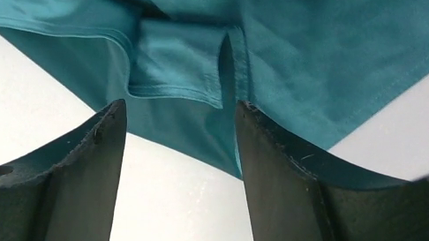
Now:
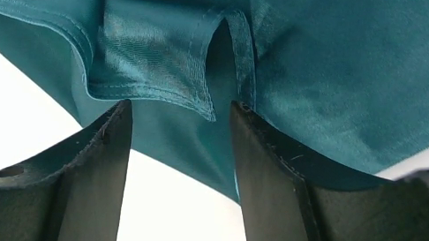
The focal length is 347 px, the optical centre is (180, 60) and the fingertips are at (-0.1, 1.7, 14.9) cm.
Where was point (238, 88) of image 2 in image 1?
[236, 84]
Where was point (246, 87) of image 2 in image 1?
[242, 83]
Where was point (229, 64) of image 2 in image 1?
[230, 67]
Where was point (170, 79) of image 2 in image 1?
[188, 80]
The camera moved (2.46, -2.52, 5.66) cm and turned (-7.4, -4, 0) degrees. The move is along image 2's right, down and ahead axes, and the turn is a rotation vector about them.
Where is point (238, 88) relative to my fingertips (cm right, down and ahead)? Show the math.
In image 1: (236, 84)
Lens distortion: small
Corrected for the turn = (236, 84) rotated by (7.4, 4, 0) degrees = (261, 39)
Parallax in y = 39 − 88 = -49 px
Pixels from centre = 39 − 60 = -21 px
Depth = (focal length × move down − pixels from centre × move ahead) ÷ parallax = (347 × (-2.52) − (-21) × 5.66) ÷ (-49) = (-874.44 − (-118.86)) ÷ (-49) = -755.58 ÷ (-49) = 15.4 cm
Right of the camera = (x − centre x) × depth ÷ focal length = (238 − 180) × 15.4 ÷ 347 = 2.6 cm
Down from the camera = (y − centre y) × depth ÷ focal length = (88 − 60) × 15.4 ÷ 347 = 1.2 cm
From the fingertips = (right, down, depth) − fingertips = (2.6, 1.2, 15.4) − (-0.1, 1.7, 14.9) = (2.7, -0.5, 0.5) cm
Would closing now pinch that exact spot? maybe
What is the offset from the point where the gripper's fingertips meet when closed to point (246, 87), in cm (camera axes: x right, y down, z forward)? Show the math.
In image 1: (242, 83)
Lens distortion: small
Corrected for the turn = (242, 83) rotated by (7.4, 4, 0) degrees = (267, 38)
Parallax in y = 38 − 87 = -49 px
Pixels from centre = 38 − 60 = -22 px
Depth = (focal length × move down − pixels from centre × move ahead) ÷ parallax = (347 × (-2.52) − (-22) × 5.66) ÷ (-49) = (-874.44 − (-124.52)) ÷ (-49) = -749.92 ÷ (-49) = 15.3 cm
Right of the camera = (x − centre x) × depth ÷ focal length = (246 − 180) × 15.3 ÷ 347 = 2.9 cm
Down from the camera = (y − centre y) × depth ÷ focal length = (87 − 60) × 15.3 ÷ 347 = 1.2 cm
From the fingertips = (right, down, depth) − fingertips = (2.9, 1.2, 15.3) − (-0.1, 1.7, 14.9) = (3.0, -0.5, 0.4) cm
Would closing now pinch that exact spot? maybe
